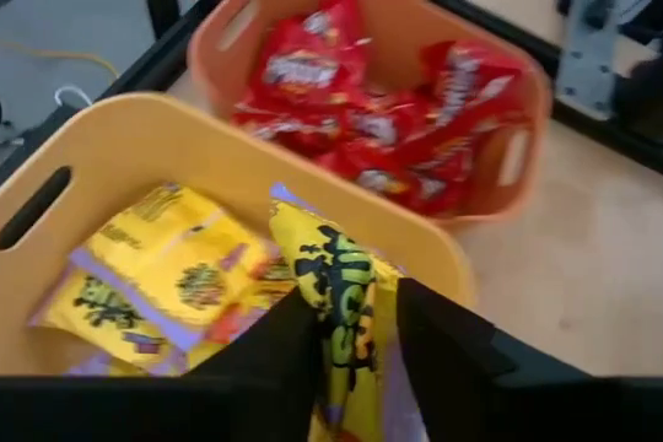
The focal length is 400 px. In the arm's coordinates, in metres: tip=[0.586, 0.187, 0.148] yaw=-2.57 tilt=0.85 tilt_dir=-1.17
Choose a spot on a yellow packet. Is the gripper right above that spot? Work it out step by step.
Yellow packet: pixel (346, 306)
Spot straight below the gripper: (367, 294)
Gap right in the image: about -0.011 m
Gap up in the image: about -0.010 m
Image right, in the arm's axes = (cos(yaw), sin(yaw)) = (cos(-2.57), sin(-2.57)) = (-0.841, -0.541)
Image up, in the arm's axes = (-sin(yaw), cos(yaw)) = (0.541, -0.841)
Move = gap right * image right + gap up * image up = -0.011 * (-0.841, -0.541) + (-0.010) * (0.541, -0.841) = (0.004, 0.014) m
Goal = tip + move = (0.586, 0.187) + (0.004, 0.014) = (0.590, 0.201) m
Distance to move = sqrt(0.004^2 + 0.014^2) = 0.015 m
Lined up (within 0.02 m)? 0.015 < 0.02, so yes
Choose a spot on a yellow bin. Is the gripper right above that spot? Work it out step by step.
Yellow bin: pixel (20, 265)
Spot straight below the gripper: (367, 294)
Gap right in the image: about -0.136 m
Gap up in the image: about 0.032 m
Image right, in the arm's axes = (cos(yaw), sin(yaw)) = (cos(-2.57), sin(-2.57)) = (-0.841, -0.541)
Image up, in the arm's axes = (-sin(yaw), cos(yaw)) = (0.541, -0.841)
Move = gap right * image right + gap up * image up = -0.136 * (-0.841, -0.541) + 0.032 * (0.541, -0.841) = (0.132, 0.047) m
Goal = tip + move = (0.586, 0.187) + (0.132, 0.047) = (0.718, 0.234) m
Distance to move = sqrt(0.132^2 + 0.047^2) = 0.140 m
Lined up (within 0.02 m)? 0.140 >= 0.02, so no
